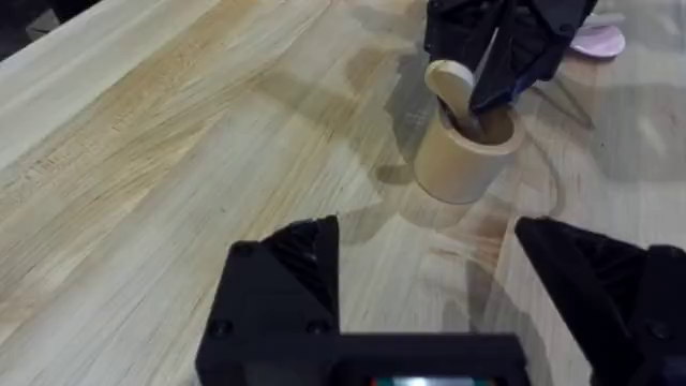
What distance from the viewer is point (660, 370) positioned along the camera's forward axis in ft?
0.343

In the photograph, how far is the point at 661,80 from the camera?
1.304ft

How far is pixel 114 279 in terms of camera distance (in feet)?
0.753

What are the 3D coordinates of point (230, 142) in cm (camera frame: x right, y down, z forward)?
(-8.2, -4.1, 29.4)

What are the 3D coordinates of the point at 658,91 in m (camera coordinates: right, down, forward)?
(0.317, -0.105, 0.388)

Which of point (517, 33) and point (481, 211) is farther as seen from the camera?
point (481, 211)

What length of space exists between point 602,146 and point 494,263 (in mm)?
167

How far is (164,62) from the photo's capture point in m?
0.333

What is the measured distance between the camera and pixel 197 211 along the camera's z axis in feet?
0.851

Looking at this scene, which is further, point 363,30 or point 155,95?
point 363,30

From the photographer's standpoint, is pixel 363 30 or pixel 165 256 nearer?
pixel 165 256

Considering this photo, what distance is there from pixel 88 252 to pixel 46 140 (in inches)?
3.97

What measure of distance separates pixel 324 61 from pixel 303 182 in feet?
0.447

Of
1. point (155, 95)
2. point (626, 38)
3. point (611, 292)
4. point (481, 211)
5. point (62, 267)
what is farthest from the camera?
point (626, 38)

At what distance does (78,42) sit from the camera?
1.100 feet

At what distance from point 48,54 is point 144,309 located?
0.806 ft

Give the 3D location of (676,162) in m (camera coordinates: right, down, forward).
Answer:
(0.289, -0.030, 0.335)

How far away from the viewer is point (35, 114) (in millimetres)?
289

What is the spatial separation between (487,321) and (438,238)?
2.36 inches

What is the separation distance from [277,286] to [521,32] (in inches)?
8.53

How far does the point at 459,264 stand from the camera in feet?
0.851

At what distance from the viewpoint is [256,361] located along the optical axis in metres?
0.082

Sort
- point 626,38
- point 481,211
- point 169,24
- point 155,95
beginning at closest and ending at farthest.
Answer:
point 481,211 → point 155,95 → point 169,24 → point 626,38
